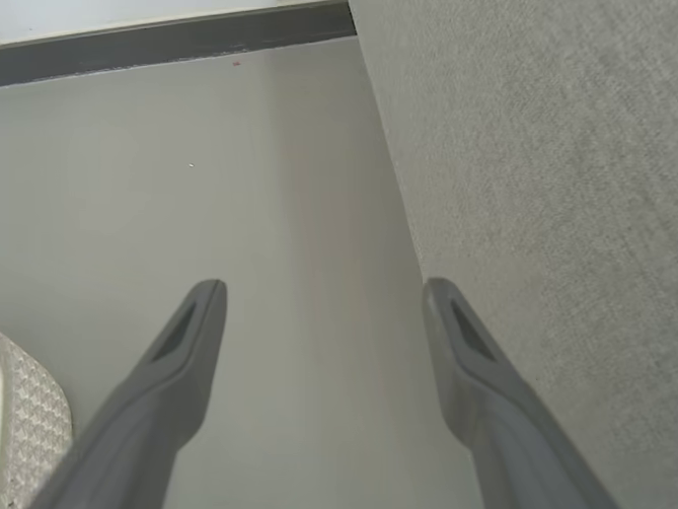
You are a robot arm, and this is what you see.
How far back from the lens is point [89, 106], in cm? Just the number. 56.1
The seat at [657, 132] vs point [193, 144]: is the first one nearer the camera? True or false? true
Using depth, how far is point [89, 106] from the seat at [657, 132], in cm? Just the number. 58.4
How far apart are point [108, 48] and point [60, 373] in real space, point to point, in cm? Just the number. 36.8
